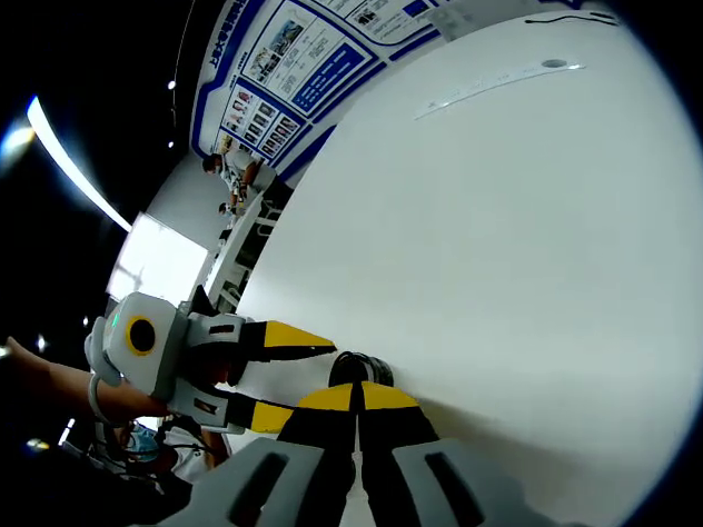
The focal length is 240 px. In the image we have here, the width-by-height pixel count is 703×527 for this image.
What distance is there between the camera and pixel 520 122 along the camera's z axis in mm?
146

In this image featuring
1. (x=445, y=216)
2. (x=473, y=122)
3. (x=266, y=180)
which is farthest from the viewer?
(x=266, y=180)

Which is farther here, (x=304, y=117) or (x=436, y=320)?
(x=304, y=117)

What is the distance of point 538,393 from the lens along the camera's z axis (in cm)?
6.9

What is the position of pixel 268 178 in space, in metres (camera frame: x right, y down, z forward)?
(-0.820, -0.847, 2.129)

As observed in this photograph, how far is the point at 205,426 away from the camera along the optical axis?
109mm

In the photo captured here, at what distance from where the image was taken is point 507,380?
85 mm

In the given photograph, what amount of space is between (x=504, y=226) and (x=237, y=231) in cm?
207.6

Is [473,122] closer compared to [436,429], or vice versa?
[436,429]

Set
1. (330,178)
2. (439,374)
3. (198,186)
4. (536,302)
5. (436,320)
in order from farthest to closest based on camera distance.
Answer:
1. (198,186)
2. (330,178)
3. (436,320)
4. (439,374)
5. (536,302)

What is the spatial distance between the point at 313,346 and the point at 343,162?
1.315 ft

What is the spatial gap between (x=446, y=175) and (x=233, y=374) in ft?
1.339

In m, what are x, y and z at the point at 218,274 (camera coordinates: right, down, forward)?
(-1.107, 0.078, 1.739)

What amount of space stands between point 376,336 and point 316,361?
2.89 inches

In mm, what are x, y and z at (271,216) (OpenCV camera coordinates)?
(-740, -444, 2081)

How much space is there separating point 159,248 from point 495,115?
4.409 m

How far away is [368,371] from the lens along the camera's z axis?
0.130 metres

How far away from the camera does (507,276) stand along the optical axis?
11.2 cm

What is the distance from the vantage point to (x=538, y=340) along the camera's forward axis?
82mm

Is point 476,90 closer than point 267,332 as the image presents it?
No

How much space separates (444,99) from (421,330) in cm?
33.9

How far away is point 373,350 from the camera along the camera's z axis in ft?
0.530

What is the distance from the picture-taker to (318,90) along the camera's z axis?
74.13 inches
